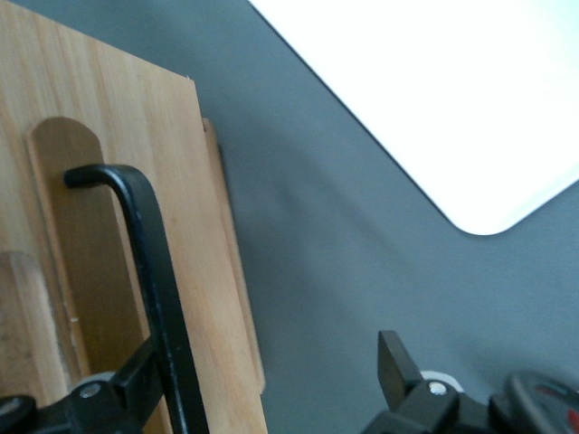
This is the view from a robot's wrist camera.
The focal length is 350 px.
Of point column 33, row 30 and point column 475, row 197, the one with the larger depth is point column 475, row 197.
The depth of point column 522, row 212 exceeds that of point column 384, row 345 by 7.6 inches.
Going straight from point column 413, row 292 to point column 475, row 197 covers 4.5 inches.
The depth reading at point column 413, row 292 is 14.4 inches.
